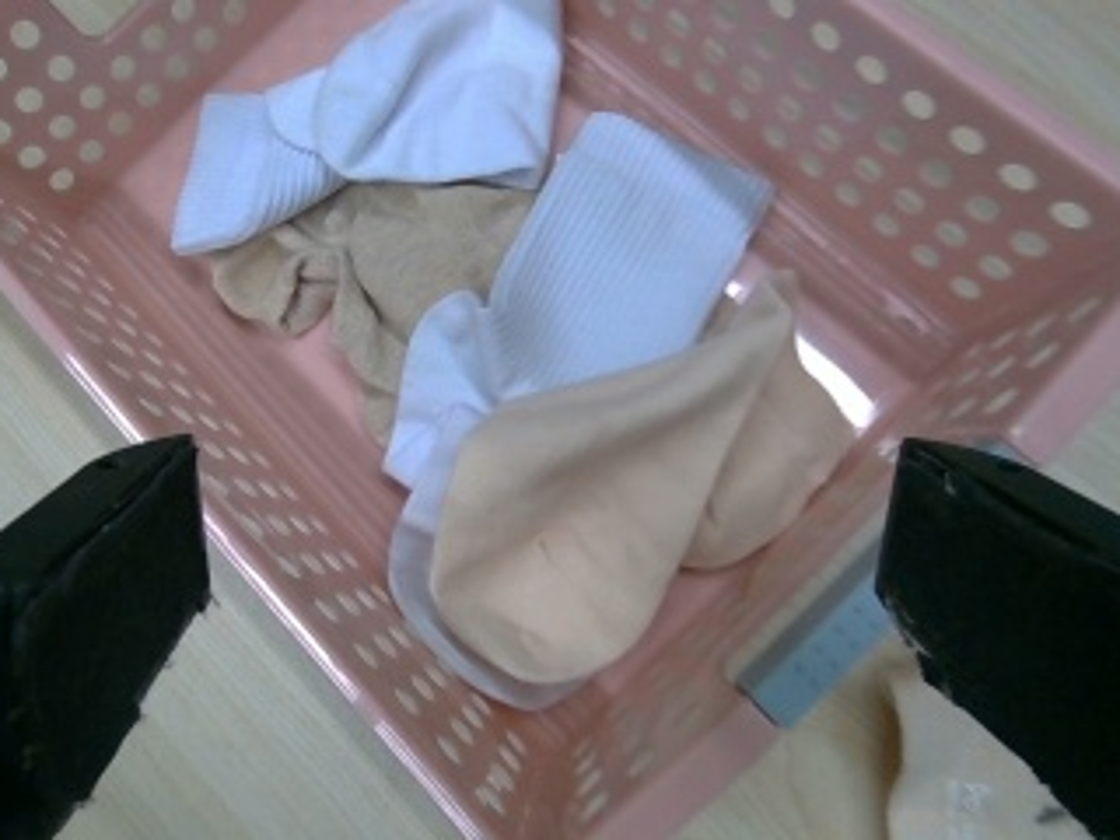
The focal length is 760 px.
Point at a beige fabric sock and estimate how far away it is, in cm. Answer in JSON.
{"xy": [593, 463], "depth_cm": 21.8}
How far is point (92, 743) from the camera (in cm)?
6.7
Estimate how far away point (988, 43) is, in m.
0.264
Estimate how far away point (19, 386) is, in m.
0.295
